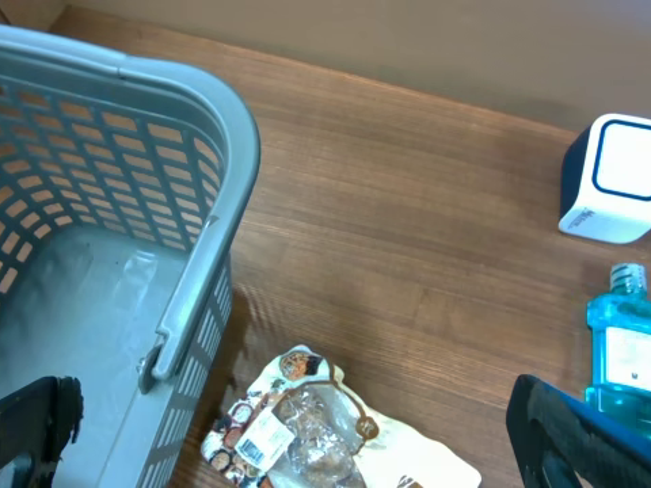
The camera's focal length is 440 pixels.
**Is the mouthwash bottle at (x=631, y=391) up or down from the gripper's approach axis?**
down

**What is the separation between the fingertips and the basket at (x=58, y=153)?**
0.361m

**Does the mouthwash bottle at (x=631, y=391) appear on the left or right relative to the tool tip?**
right

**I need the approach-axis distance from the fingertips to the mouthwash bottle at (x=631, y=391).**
0.197m

